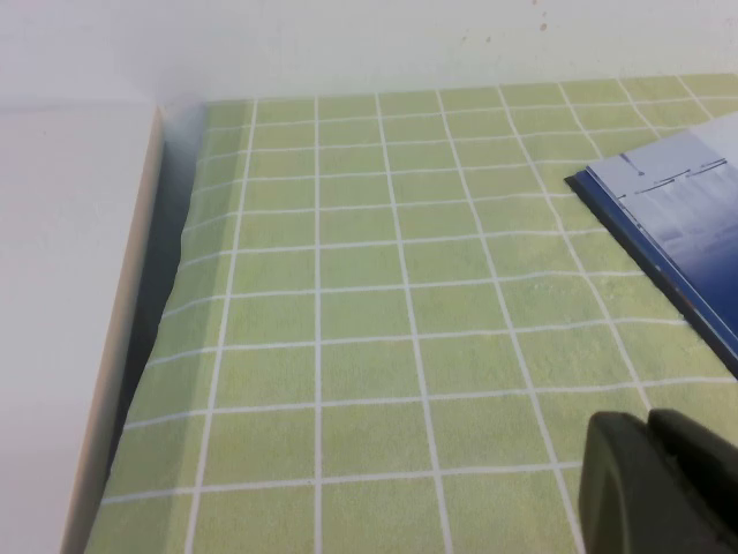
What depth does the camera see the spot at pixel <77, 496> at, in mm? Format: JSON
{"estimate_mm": 301}
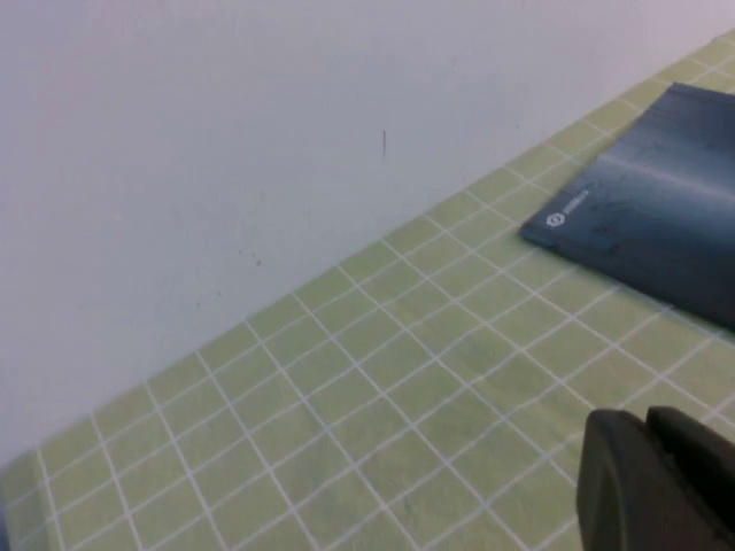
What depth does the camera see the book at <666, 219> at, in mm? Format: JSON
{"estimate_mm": 595}
